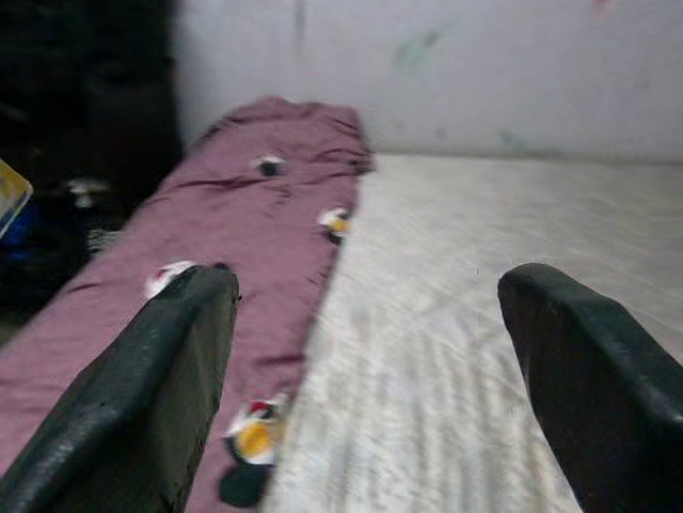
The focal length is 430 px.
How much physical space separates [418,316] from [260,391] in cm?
26.4

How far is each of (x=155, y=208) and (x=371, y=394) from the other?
0.63m

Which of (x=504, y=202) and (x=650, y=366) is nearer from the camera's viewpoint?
(x=650, y=366)

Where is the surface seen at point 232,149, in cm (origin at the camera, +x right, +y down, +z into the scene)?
(-27.1, -25.7, 106.7)

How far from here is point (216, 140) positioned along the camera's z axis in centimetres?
111.9

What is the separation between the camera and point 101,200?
106.8 cm

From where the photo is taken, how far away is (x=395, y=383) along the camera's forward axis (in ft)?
1.82

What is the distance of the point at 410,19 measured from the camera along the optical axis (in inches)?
42.10

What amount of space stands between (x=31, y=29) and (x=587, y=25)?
1.20m

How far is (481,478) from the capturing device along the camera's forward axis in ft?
1.47

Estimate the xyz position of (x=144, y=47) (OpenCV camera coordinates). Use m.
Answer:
(-0.444, -0.462, 0.968)

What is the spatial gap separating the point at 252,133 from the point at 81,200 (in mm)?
453

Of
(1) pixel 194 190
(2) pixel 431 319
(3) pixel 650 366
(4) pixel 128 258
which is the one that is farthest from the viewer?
(1) pixel 194 190

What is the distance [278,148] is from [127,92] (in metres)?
0.37

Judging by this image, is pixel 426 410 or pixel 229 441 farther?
pixel 426 410

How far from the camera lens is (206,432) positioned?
8.3 centimetres

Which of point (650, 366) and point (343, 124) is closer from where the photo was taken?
point (650, 366)

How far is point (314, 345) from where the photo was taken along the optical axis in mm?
613

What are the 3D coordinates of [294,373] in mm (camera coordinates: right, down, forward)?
(-62, 155, 559)

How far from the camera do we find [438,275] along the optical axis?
74.6cm

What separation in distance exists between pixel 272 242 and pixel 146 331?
747 mm

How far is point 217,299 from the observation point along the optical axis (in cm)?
8.5

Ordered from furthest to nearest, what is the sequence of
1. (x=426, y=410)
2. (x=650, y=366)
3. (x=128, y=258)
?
(x=128, y=258) > (x=426, y=410) > (x=650, y=366)
